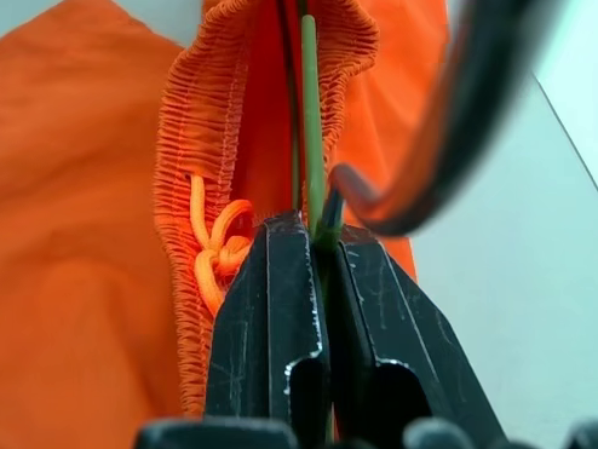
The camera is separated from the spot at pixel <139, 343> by 0.193m.
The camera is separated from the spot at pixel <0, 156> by 0.211m.
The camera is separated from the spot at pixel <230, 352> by 0.061m.
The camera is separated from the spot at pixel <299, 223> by 0.082m.
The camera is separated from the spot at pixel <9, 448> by 0.168m.
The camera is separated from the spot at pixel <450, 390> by 0.059m.
